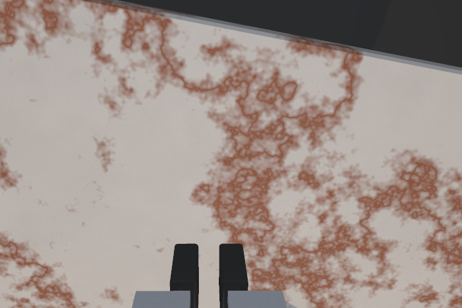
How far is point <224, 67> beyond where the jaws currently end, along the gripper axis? 4.7 inches
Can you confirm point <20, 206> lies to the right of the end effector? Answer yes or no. no
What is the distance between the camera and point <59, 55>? 9.1 inches
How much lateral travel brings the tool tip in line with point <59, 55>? left by 3.4 inches
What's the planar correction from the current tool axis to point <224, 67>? right by 0.4 inches / up by 2.0 inches
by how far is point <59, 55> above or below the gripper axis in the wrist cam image up by 2.2 inches
